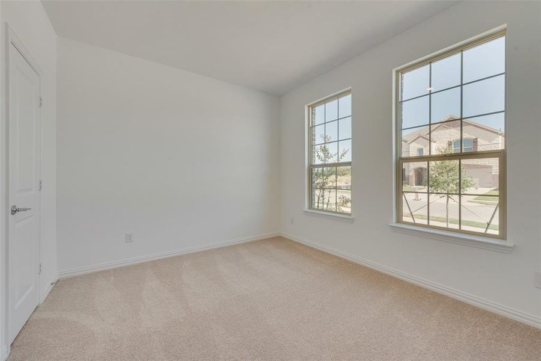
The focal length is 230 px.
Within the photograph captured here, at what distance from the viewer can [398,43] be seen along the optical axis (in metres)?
2.63

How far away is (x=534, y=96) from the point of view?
5.83ft

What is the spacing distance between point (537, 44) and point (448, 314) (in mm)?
2287

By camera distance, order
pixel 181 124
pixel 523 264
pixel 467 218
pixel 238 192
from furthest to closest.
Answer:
pixel 238 192 > pixel 181 124 > pixel 467 218 > pixel 523 264

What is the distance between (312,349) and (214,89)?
3626 mm

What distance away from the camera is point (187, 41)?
8.96ft

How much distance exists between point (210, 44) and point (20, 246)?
2697 mm

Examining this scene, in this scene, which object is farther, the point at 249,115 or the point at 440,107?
the point at 249,115

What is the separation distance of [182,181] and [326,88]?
265 centimetres

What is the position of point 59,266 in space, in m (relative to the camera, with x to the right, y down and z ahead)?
(-2.42, 0.98, 2.60)

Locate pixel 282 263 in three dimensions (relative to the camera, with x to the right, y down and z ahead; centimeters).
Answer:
(17, 113, 310)

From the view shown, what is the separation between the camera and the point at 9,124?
1.56 m

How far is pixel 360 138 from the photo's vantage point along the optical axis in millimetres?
3055

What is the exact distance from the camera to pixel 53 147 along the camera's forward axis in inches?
98.1

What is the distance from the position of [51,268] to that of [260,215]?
287cm

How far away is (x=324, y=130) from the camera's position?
149 inches

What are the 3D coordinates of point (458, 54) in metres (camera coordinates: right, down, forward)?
(1.89, -1.26, 2.27)

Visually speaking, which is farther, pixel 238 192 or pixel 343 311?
pixel 238 192

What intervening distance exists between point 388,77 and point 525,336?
265 cm

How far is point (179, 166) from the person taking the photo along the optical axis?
11.2 ft

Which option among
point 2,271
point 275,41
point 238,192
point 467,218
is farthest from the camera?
point 238,192

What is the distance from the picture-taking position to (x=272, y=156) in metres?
4.46

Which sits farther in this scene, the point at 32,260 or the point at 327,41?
the point at 327,41
